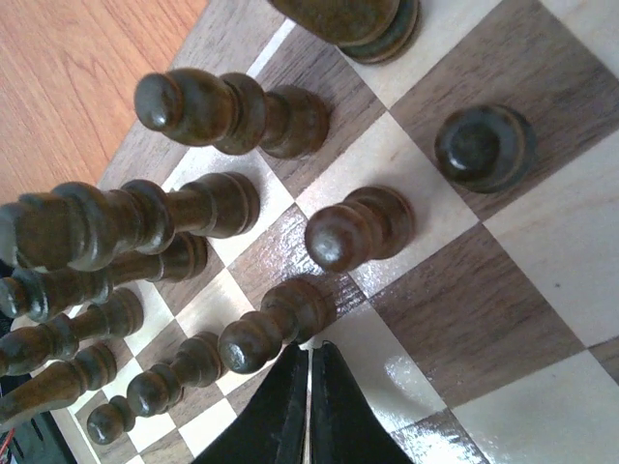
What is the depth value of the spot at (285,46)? 8.8 centimeters
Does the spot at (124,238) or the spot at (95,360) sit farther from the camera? the spot at (95,360)
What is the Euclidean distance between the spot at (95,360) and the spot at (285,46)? 12.8 centimeters
